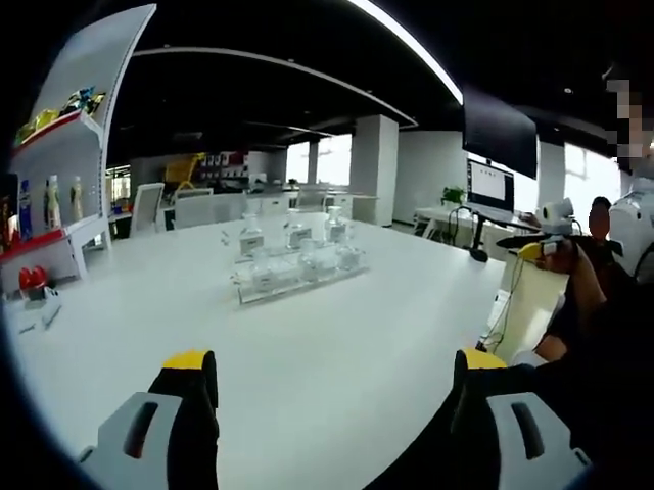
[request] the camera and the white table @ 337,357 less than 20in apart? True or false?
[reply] true
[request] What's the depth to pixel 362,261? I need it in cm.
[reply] About 62.3cm from the camera.
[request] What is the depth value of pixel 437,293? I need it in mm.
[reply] Roughly 458mm from the viewpoint.
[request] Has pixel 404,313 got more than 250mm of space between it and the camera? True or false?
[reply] true
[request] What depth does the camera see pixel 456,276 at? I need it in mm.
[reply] 558mm or so.
